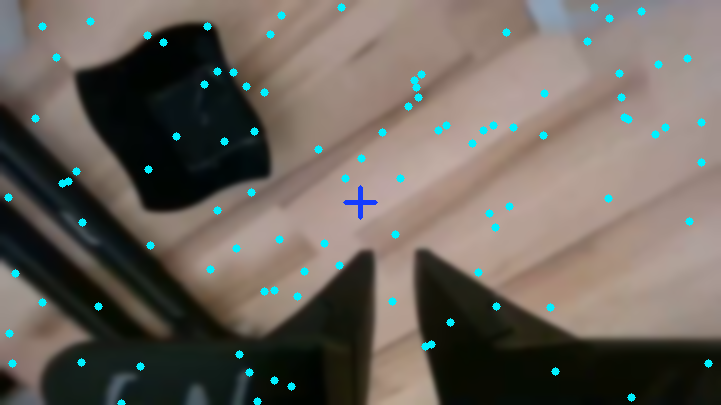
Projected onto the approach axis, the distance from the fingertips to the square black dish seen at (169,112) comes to 11.8 cm.
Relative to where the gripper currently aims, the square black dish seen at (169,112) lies 12.2 cm to the left and 3.5 cm up.
